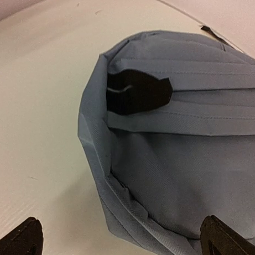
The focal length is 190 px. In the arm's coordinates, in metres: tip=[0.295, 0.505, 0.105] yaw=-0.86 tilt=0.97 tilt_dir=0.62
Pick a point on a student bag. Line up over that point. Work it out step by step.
Student bag: pixel (199, 177)
Spot straight below the gripper: (113, 228)
Offset right in the picture ≈ 0.089 m
Offset up in the picture ≈ 0.049 m
Picture right, in the arm's axes = (cos(yaw), sin(yaw)) = (cos(-0.86), sin(-0.86)) = (0.652, -0.758)
Picture up, in the arm's axes = (-sin(yaw), cos(yaw)) = (0.758, 0.652)
Move = offset right · picture right + offset up · picture up = 0.089 · (0.652, -0.758) + 0.049 · (0.758, 0.652) = (0.095, -0.036) m
New position = tip + move = (0.295, 0.505) + (0.095, -0.036) = (0.390, 0.469) m
Length of the move = √(0.095² + (-0.036)²) = 0.102 m
Lined up before the move (within 0.02 m)? 0.102 ≥ 0.02, so no
